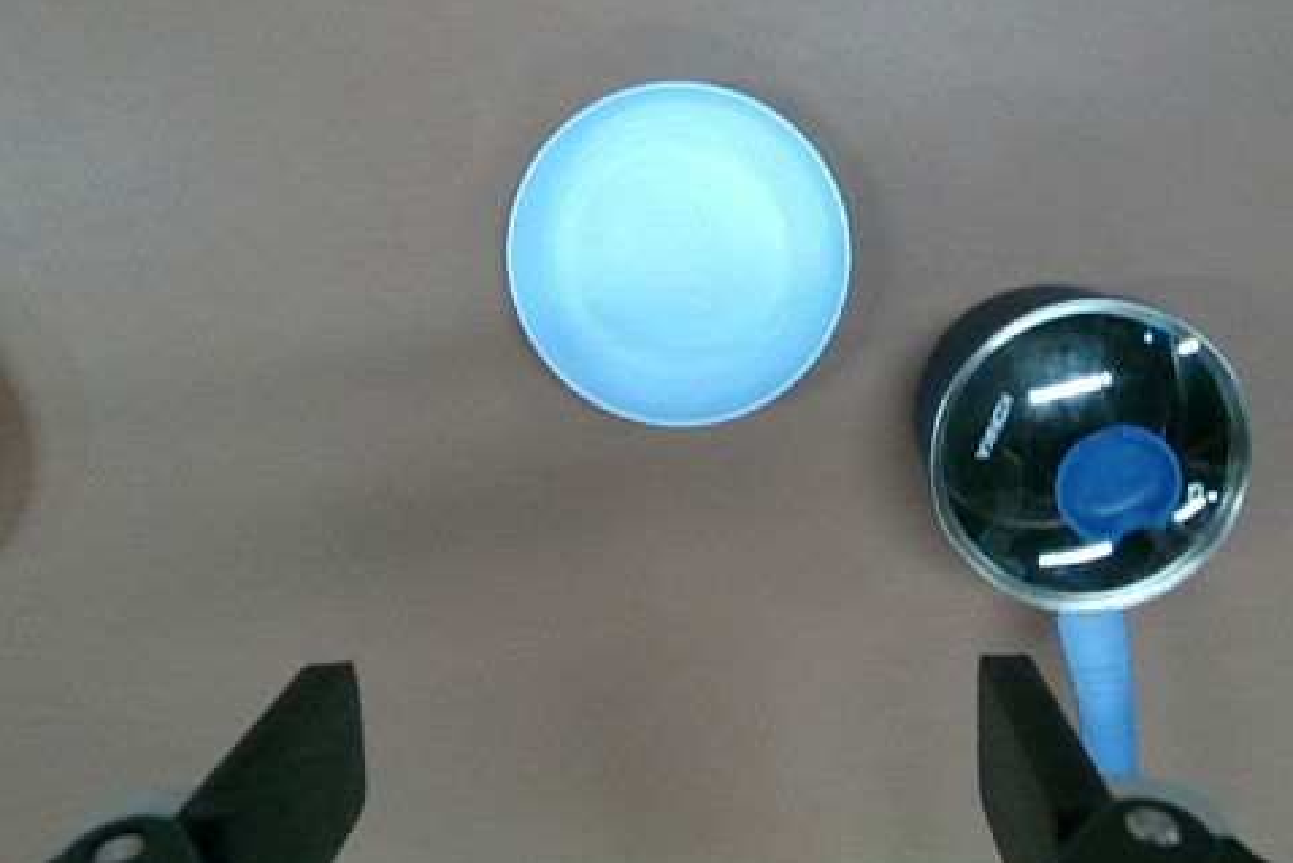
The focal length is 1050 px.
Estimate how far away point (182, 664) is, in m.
0.66
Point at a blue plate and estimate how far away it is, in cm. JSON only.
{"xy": [680, 252], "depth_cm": 62.3}
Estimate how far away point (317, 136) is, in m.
0.61
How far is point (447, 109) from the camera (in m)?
0.61
